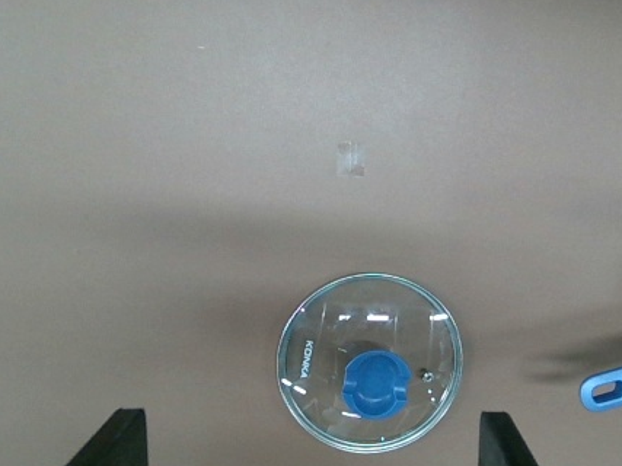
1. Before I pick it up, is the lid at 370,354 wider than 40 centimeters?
no
